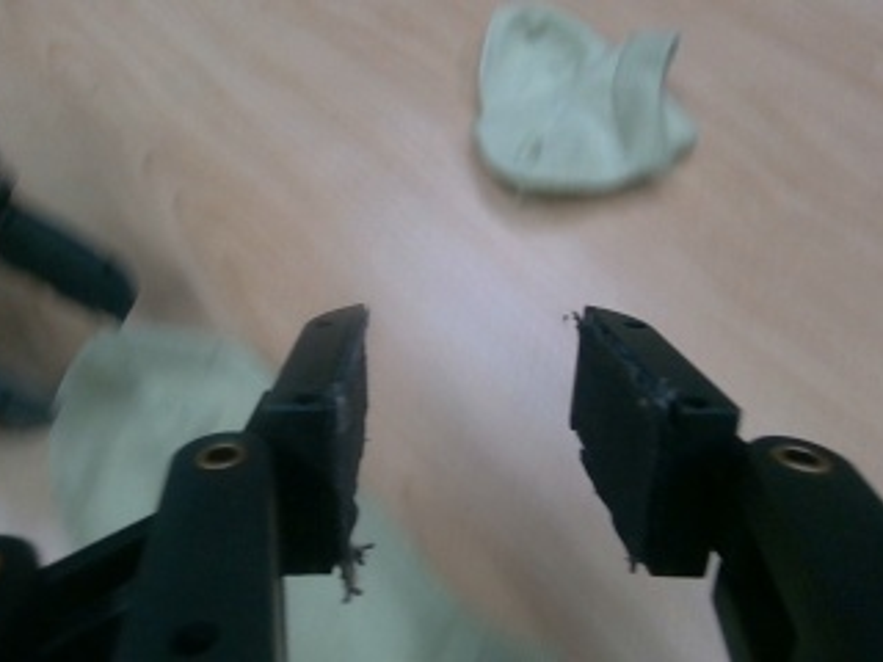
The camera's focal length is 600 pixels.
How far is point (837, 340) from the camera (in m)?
0.207
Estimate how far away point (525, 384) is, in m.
0.200
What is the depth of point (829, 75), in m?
0.271
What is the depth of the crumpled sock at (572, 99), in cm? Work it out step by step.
Physical size ≈ 8.6 cm
Edge pixels: (478, 99), (674, 99)
Size in the image = 674 - 478 = 196 px
Depth = focal length · physical size / size in the image = 600 · 8.6 / 196 = 26.3 cm
